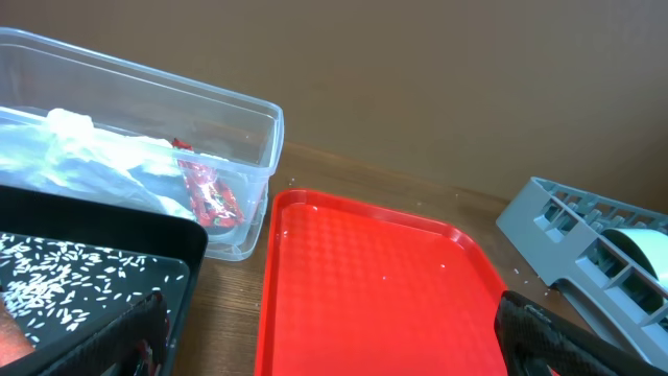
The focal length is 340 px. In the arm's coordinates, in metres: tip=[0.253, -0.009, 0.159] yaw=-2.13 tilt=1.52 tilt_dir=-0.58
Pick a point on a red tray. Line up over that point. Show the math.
Red tray: at (383, 283)
Going straight down, the gripper lands: below the image
Offset right in the image ≈ 0.118 m
Offset up in the image ≈ 0.209 m
Image right, in the arm's axes = (cos(yaw), sin(yaw)) = (cos(-2.13), sin(-2.13)) = (-0.531, -0.848)
Image up, in the arm's axes = (-sin(yaw), cos(yaw)) = (0.848, -0.531)
Move = offset right × image right + offset up × image up = 0.118 × (-0.531, -0.848) + 0.209 × (0.848, -0.531) = (0.115, -0.211) m
New position = tip + move = (0.253, -0.009) + (0.115, -0.211) = (0.368, -0.220) m
Length of the move = √(0.115² + (-0.211)²) = 0.240 m
Lined up before the move (within 0.02 m)? 0.240 ≥ 0.02, so no
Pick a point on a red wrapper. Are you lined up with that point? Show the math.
Red wrapper: at (216, 210)
Going straight down, the gripper lands: below the image
Offset right in the image ≈ -0.070 m
Offset up in the image ≈ 0.191 m
Image right, in the arm's axes = (cos(yaw), sin(yaw)) = (cos(-2.13), sin(-2.13)) = (-0.531, -0.848)
Image up, in the arm's axes = (-sin(yaw), cos(yaw)) = (0.848, -0.531)
Move = offset right × image right + offset up × image up = -0.070 × (-0.531, -0.848) + 0.191 × (0.848, -0.531) = (0.199, -0.042) m
New position = tip + move = (0.253, -0.009) + (0.199, -0.042) = (0.452, -0.051) m
Length of the move = √(0.199² + (-0.042)²) = 0.203 m
Lined up (within 0.02 m)? 0.203 ≥ 0.02, so no
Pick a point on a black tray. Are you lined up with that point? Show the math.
Black tray: at (38, 214)
Going straight down, the gripper lands: below the image
Offset right in the image ≈ -0.202 m
Offset up in the image ≈ 0.160 m
Image right, in the arm's axes = (cos(yaw), sin(yaw)) = (cos(-2.13), sin(-2.13)) = (-0.531, -0.848)
Image up, in the arm's axes = (-sin(yaw), cos(yaw)) = (0.848, -0.531)
Move = offset right × image right + offset up × image up = -0.202 × (-0.531, -0.848) + 0.160 × (0.848, -0.531) = (0.243, 0.086) m
New position = tip + move = (0.253, -0.009) + (0.243, 0.086) = (0.496, 0.077) m
Length of the move = √(0.243² + 0.086²) = 0.258 m
Lined up (within 0.02 m)? 0.258 ≥ 0.02, so no
